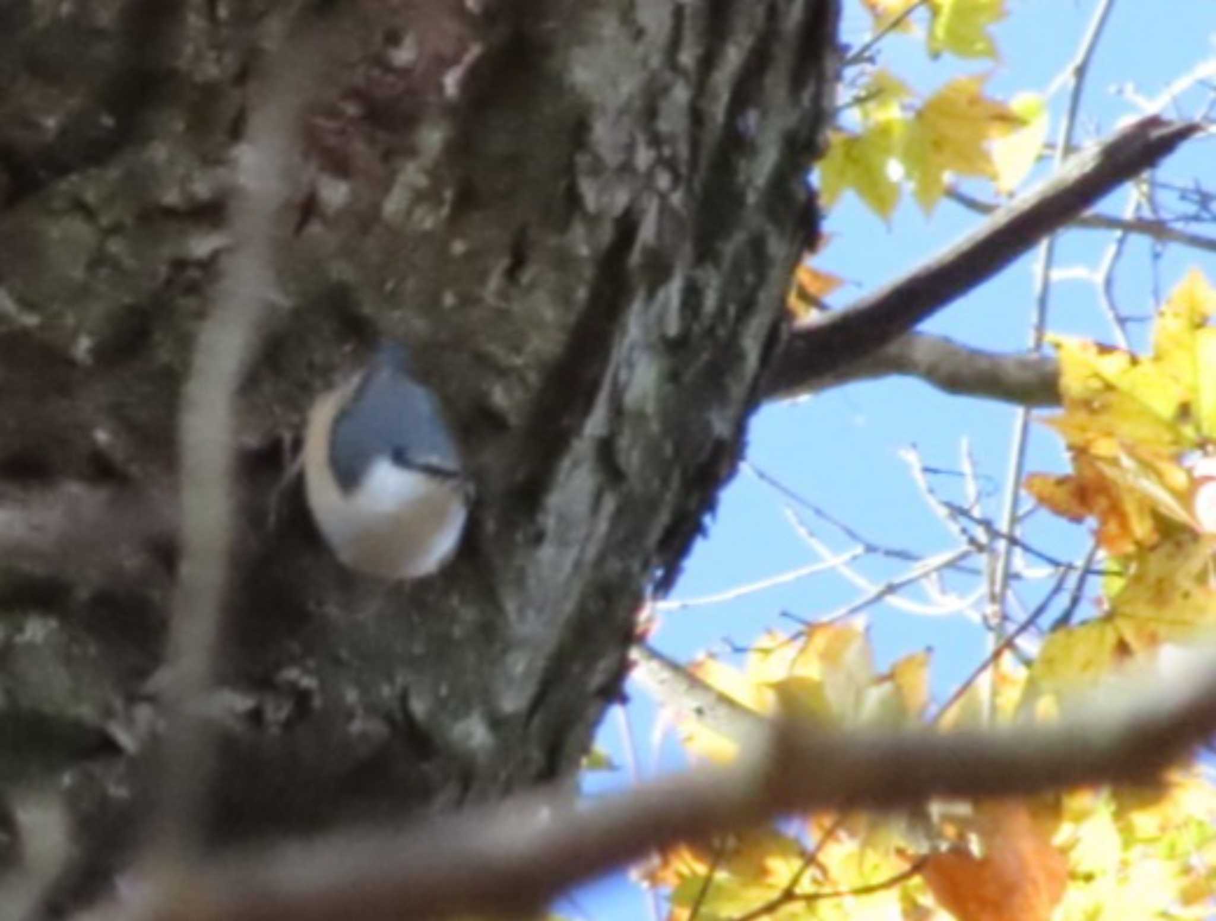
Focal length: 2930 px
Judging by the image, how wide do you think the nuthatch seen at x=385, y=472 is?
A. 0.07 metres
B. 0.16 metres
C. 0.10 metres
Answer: A.
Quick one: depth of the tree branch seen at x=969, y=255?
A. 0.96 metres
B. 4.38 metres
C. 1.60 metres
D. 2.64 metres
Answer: C.
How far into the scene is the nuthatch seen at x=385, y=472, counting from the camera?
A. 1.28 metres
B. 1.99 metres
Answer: A.
